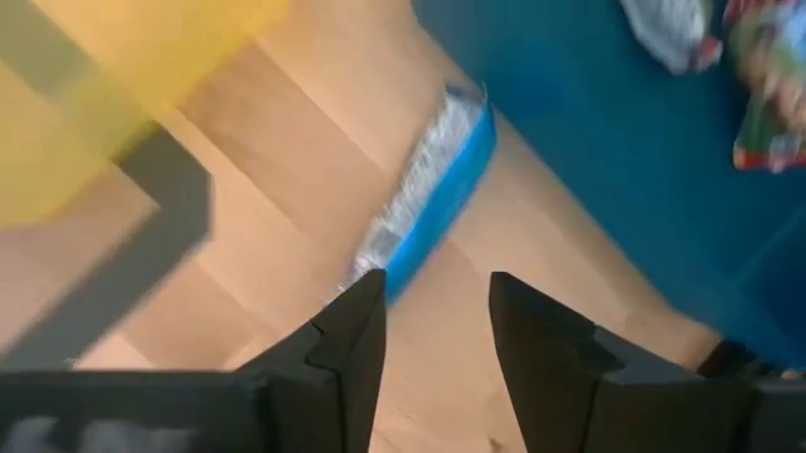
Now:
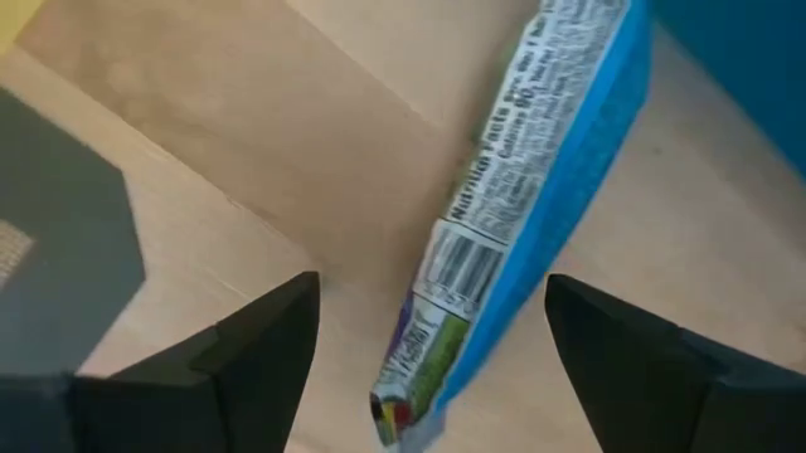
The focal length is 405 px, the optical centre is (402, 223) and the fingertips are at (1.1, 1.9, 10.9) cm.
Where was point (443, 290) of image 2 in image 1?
[371, 252]
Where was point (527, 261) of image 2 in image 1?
[416, 244]
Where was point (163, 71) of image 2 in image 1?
[244, 125]
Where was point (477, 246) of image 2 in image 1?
[395, 234]
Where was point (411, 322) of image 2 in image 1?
[355, 266]
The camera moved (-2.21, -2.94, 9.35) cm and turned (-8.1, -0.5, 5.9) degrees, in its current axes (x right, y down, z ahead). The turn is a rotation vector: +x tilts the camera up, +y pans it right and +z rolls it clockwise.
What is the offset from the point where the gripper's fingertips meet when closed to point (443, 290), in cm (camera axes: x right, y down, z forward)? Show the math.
Same point in image 1: (371, 252)
Lens distortion: small
Without the rotation = (371, 252) rotated by (8.1, 0.5, -5.9) degrees = (375, 198)
Disparity in y = 198 − 290 = -92 px
Pixels from centre = 198 − 223 = -25 px
Depth = (focal length × move down − pixels from centre × move ahead) / disparity = (405 × (-2.94) − (-25) × 9.35) / (-92) = (-1190.7 − (-233.75)) / (-92) = -956.95 / (-92) = 10.4 cm
Right of the camera = (x − centre x) × depth / focal length = (443 − 402) × 10.4 / 405 = 1.1 cm
Down from the camera = (y − centre y) × depth / focal length = (290 − 223) × 10.4 / 405 = 1.7 cm
Offset = (right, down, depth) − fingertips = (1.1, 1.7, 10.4) − (1.1, 1.9, 10.9) = (0.0, -0.2, -0.5) cm
Between the fingers? yes
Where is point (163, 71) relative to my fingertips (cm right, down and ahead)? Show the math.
Same point in image 1: (244, 125)
Lens distortion: small
Without the rotation = (244, 125) rotated by (8.1, 0.5, -5.9) degrees = (229, 80)
Disparity in x = 229 − 163 = 66 px
Pixels from centre = 229 − 402 = -173 px
Depth = (focal length × move right − pixels from centre × move ahead) / disparity = (405 × (-2.21) − (-173) × 9.35) / 66 = (-895.05 − (-1617.55)) / 66 = 722.5 / 66 = 10.9 cm
Right of the camera = (x − centre x) × depth / focal length = (163 − 402) × 10.9 / 405 = -6.4 cm
Down from the camera = (y − centre y) × depth / focal length = (71 − 223) × 10.9 / 405 = -4.1 cm
Offset = (right, down, depth) − fingertips = (-6.4, -4.1, 10.9) − (1.1, 1.9, 10.9) = (-7.5, -6.0, 0.0) cm
Between the fingers? no
